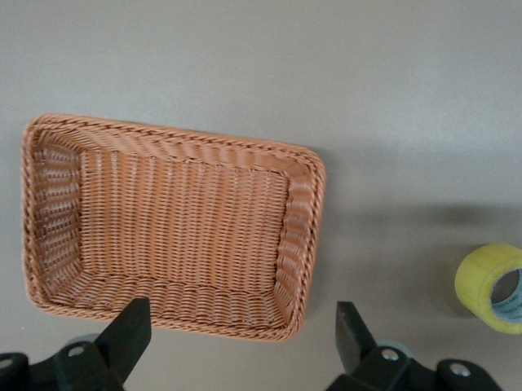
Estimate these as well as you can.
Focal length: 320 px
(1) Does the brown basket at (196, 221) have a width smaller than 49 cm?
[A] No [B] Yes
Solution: B
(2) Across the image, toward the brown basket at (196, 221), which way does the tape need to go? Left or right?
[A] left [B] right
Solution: A
